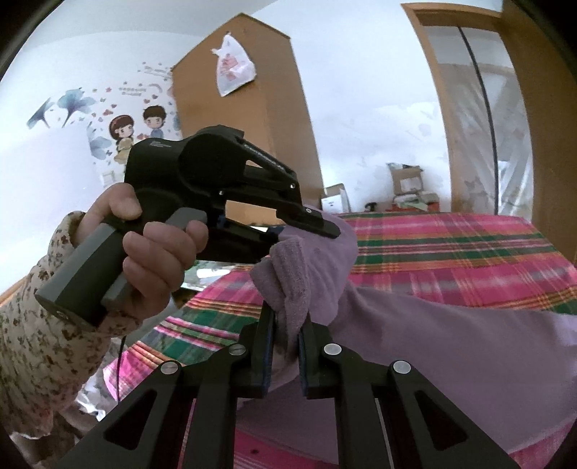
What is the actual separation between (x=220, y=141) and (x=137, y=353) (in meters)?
0.348

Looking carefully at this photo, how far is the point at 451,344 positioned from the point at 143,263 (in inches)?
10.65

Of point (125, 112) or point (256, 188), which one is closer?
point (256, 188)

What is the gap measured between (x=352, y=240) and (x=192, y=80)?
171.8cm

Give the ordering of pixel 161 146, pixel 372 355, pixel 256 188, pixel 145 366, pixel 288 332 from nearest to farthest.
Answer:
pixel 288 332 → pixel 161 146 → pixel 256 188 → pixel 372 355 → pixel 145 366

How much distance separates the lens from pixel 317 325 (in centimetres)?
9.8

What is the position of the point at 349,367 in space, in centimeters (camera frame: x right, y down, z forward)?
(2.2, 4.2, 6.7)

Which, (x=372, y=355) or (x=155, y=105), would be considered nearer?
(x=372, y=355)

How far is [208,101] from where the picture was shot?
3.892 feet

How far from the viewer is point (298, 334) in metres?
0.093

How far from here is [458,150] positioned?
103.1 cm

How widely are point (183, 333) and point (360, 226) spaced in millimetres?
507

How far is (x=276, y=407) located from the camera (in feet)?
0.558

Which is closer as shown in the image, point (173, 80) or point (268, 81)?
point (268, 81)

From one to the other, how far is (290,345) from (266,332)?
1.3 cm

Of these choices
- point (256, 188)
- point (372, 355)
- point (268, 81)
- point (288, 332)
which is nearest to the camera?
point (288, 332)

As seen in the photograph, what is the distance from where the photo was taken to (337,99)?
4.368ft

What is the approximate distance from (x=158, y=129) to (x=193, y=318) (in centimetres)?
162.9

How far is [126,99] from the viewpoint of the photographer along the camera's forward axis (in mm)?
1019

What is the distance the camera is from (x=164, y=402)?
47 mm

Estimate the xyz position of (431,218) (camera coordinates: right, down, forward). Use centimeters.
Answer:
(41.3, -8.4, 53.5)

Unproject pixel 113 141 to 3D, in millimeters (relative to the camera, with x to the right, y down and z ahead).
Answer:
(-1191, -724, 1036)

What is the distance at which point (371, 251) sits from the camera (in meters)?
0.442
